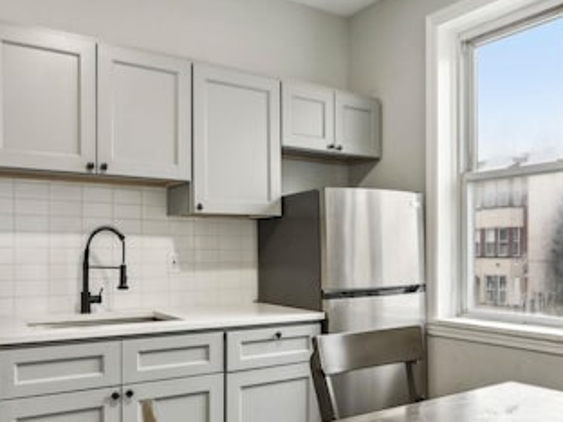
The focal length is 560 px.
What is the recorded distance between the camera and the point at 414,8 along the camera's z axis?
3.44 metres

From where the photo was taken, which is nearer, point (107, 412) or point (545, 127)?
point (107, 412)

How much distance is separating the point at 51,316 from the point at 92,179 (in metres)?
0.69

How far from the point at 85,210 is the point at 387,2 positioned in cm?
226

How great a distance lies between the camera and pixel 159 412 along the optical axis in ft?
7.54

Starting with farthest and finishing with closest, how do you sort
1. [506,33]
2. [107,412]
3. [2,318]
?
[506,33] > [2,318] > [107,412]

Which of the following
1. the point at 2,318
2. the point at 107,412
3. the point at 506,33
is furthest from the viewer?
the point at 506,33

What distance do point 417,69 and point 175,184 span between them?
1.59 metres

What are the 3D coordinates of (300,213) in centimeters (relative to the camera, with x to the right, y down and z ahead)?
(10, 2, 298)

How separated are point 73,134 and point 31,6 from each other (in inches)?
29.6

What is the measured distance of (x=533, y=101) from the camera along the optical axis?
9.72 ft

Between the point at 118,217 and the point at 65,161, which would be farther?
the point at 118,217

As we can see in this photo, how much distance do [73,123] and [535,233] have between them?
7.58 feet

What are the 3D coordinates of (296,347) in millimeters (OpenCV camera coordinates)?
(75, 676, 2699)

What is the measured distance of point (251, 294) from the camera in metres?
3.34

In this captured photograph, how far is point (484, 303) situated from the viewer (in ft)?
10.2

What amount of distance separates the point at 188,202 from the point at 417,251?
1.30 meters

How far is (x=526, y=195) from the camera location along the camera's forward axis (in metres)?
2.93

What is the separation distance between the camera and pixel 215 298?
321cm

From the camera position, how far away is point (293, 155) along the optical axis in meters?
3.50

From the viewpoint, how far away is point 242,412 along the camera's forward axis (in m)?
2.50

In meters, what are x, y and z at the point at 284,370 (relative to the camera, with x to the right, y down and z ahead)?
(0.01, 0.78, 2.64)
